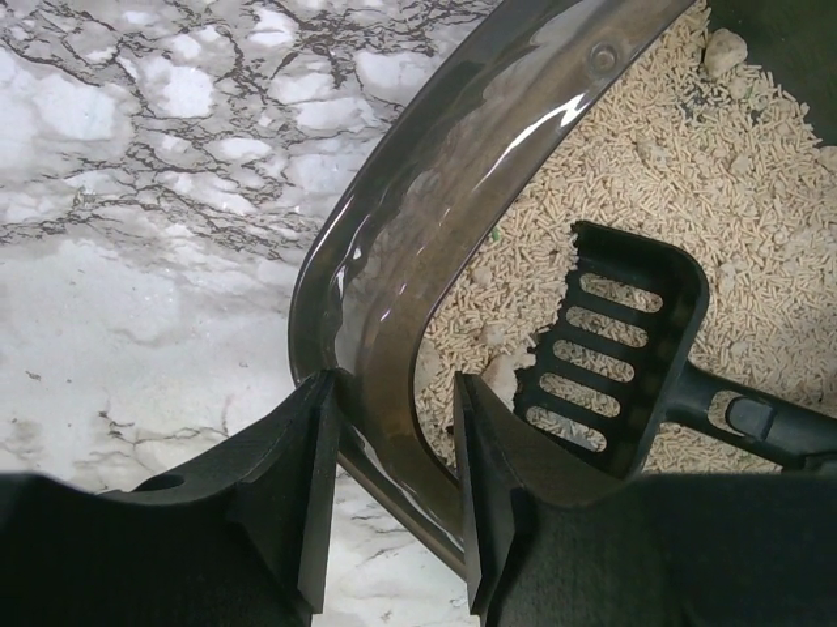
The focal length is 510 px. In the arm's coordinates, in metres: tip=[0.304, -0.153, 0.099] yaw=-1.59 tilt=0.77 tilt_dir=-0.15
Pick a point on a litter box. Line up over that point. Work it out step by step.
Litter box: at (492, 114)
Going straight down, the gripper lands at: (399, 384)
Gap right in the picture ≈ 0.019 m
Gap up in the picture ≈ 0.068 m
Picture right, in the arm's axes = (cos(yaw), sin(yaw)) = (cos(-1.59), sin(-1.59)) = (-0.019, -1.000)
Picture up, in the arm's axes = (-sin(yaw), cos(yaw)) = (1.000, -0.019)
Move = gap right × picture right + gap up × picture up = 0.019 × (-0.019, -1.000) + 0.068 × (1.000, -0.019) = (0.068, -0.020) m
New position = tip + move = (0.304, -0.153) + (0.068, -0.020) = (0.372, -0.173) m
Distance to move = √(0.068² + (-0.020)²) = 0.071 m
Lined up to begin with (within 0.02 m)? 0.071 ≥ 0.02, so no
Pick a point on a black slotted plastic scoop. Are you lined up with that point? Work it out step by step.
Black slotted plastic scoop: at (649, 385)
Going straight down, the gripper lands at: (399, 384)
Gap right in the picture ≈ 0.098 m
Gap up in the picture ≈ -0.012 m
Picture right, in the arm's axes = (cos(yaw), sin(yaw)) = (cos(-1.59), sin(-1.59)) = (-0.019, -1.000)
Picture up, in the arm's axes = (-sin(yaw), cos(yaw)) = (1.000, -0.019)
Move = gap right × picture right + gap up × picture up = 0.098 × (-0.019, -1.000) + (-0.012) × (1.000, -0.019) = (-0.014, -0.098) m
New position = tip + move = (0.304, -0.153) + (-0.014, -0.098) = (0.290, -0.251) m
Distance to move = √((-0.014)² + (-0.098)²) = 0.099 m
Lined up (within 0.02 m)? 0.099 ≥ 0.02, so no
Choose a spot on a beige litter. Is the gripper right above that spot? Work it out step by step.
Beige litter: at (689, 160)
Going straight down, the gripper lands at: (399, 384)
Gap right in the picture ≈ 0.135 m
Gap up in the picture ≈ 0.081 m
Picture right, in the arm's axes = (cos(yaw), sin(yaw)) = (cos(-1.59), sin(-1.59)) = (-0.019, -1.000)
Picture up, in the arm's axes = (-sin(yaw), cos(yaw)) = (1.000, -0.019)
Move = gap right × picture right + gap up × picture up = 0.135 × (-0.019, -1.000) + 0.081 × (1.000, -0.019) = (0.078, -0.137) m
New position = tip + move = (0.304, -0.153) + (0.078, -0.137) = (0.382, -0.290) m
Distance to move = √(0.078² + (-0.137)²) = 0.158 m
Lined up (within 0.02 m)? 0.158 ≥ 0.02, so no
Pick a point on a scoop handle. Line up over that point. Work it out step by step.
Scoop handle: at (794, 436)
Going straight down, the gripper lands at: (399, 384)
Gap right in the picture ≈ 0.135 m
Gap up in the picture ≈ -0.024 m
Picture right, in the arm's axes = (cos(yaw), sin(yaw)) = (cos(-1.59), sin(-1.59)) = (-0.019, -1.000)
Picture up, in the arm's axes = (-sin(yaw), cos(yaw)) = (1.000, -0.019)
Move = gap right × picture right + gap up × picture up = 0.135 × (-0.019, -1.000) + (-0.024) × (1.000, -0.019) = (-0.027, -0.135) m
New position = tip + move = (0.304, -0.153) + (-0.027, -0.135) = (0.277, -0.288) m
Distance to move = √((-0.027)² + (-0.135)²) = 0.138 m
Lined up to begin with (within 0.02 m)? 0.138 ≥ 0.02, so no
